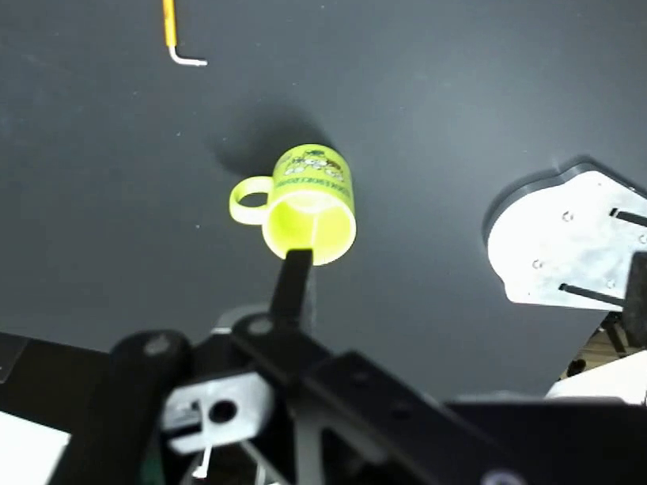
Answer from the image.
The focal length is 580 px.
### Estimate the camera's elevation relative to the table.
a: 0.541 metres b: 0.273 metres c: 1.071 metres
a

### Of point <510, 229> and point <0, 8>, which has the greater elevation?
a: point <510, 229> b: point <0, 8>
a

